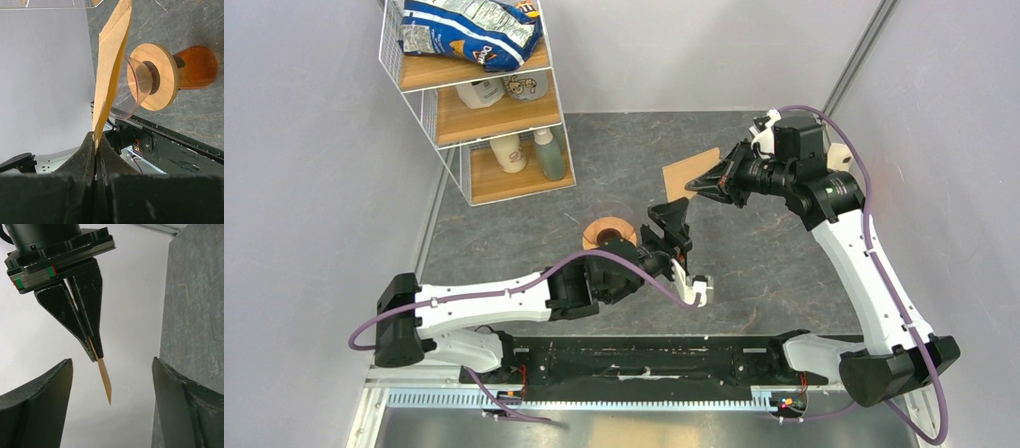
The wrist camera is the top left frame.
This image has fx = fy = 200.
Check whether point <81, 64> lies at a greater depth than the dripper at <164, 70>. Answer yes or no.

yes

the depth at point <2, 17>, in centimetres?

About 65.8 centimetres.

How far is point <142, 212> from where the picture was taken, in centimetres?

Its depth is about 3.0 centimetres.

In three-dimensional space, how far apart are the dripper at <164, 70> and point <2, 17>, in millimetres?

It comes to 618 millimetres.

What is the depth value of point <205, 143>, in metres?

Depth: 0.474 metres.

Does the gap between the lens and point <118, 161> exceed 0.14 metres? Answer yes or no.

no

